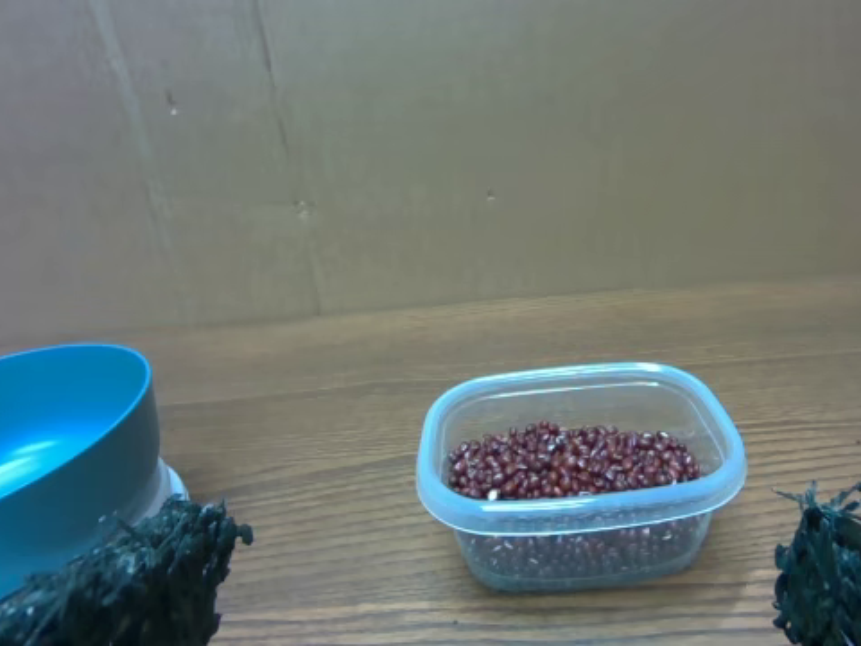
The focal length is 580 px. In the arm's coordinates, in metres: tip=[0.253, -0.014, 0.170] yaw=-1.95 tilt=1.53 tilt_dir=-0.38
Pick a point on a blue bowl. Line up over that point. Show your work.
Blue bowl: at (34, 447)
Where the gripper would land: below the image
Offset right in the image: about -0.310 m
Offset up in the image: about 0.213 m
Image right, in the arm's axes = (cos(yaw), sin(yaw)) = (cos(-1.95), sin(-1.95)) = (-0.370, -0.929)
Image up, in the arm's axes = (-sin(yaw), cos(yaw)) = (0.929, -0.370)
Move = offset right * image right + offset up * image up = -0.310 * (-0.370, -0.929) + 0.213 * (0.929, -0.370) = (0.313, 0.209) m
Target = tip + move = (0.253, -0.014) + (0.313, 0.209) = (0.566, 0.195) m
Distance to move = sqrt(0.313^2 + 0.209^2) = 0.376 m
Lined up before moving (within 0.02 m)? 0.376 >= 0.02, so no
